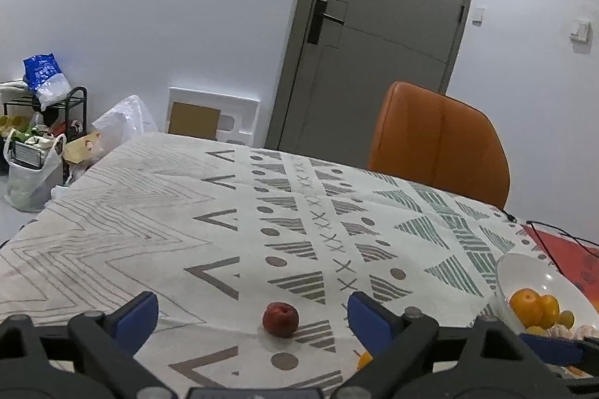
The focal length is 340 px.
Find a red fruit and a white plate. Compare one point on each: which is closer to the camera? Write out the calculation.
Red fruit: pixel (279, 317), depth ≈ 22.5 cm
White plate: pixel (518, 272), depth ≈ 31.5 cm
Comparison: 22.5 < 31.5
Closer: red fruit
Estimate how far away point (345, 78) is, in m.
1.577
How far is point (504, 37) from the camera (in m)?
1.059
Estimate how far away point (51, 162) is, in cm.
136.2
